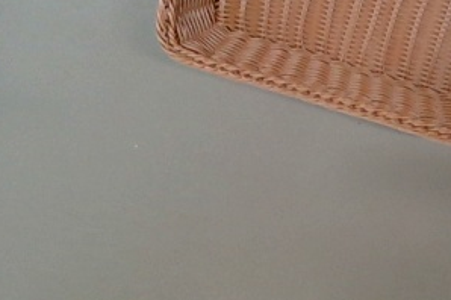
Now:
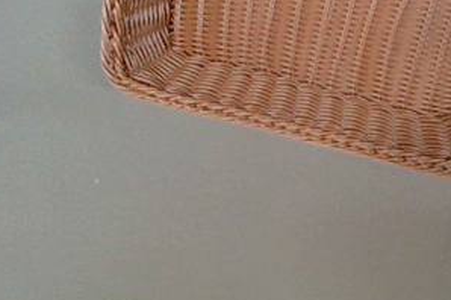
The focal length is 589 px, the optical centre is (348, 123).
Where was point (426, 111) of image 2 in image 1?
[445, 90]
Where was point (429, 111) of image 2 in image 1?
[448, 90]
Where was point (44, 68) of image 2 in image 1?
[96, 38]
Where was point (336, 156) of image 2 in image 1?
[364, 126]
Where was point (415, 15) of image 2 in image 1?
[439, 2]
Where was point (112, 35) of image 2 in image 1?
[168, 5]
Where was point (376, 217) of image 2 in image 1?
[394, 188]
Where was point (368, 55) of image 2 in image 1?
[395, 37]
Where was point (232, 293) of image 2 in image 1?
[256, 256]
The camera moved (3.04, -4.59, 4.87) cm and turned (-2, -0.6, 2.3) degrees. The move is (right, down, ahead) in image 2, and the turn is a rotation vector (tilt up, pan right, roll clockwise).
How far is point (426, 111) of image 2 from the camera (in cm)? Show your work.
Match in image 1: (445, 90)
Lens distortion: small
With the camera's turn undone = (445, 90) rotated by (2, 0.6, -2.3) degrees = (450, 65)
Parallax in y = 65 - 111 = -46 px
Pixels from centre = 65 - 123 = -58 px
Depth = (focal length × move down - pixels from centre × move ahead) / parallax = (589 × (-4.59) - (-58) × 4.87) / (-46) = (-2703.51 - (-282.46)) / (-46) = -2421.05 / (-46) = 52.6 cm
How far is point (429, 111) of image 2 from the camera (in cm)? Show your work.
Match in image 1: (448, 90)
Lens distortion: small
With the camera's turn undone = (448, 90) rotated by (2, 0.6, -2.3) degrees = (453, 65)
Parallax in y = 65 - 111 = -46 px
Pixels from centre = 65 - 123 = -58 px
Depth = (focal length × move down - pixels from centre × move ahead) / parallax = (589 × (-4.59) - (-58) × 4.87) / (-46) = (-2703.51 - (-282.46)) / (-46) = -2421.05 / (-46) = 52.6 cm
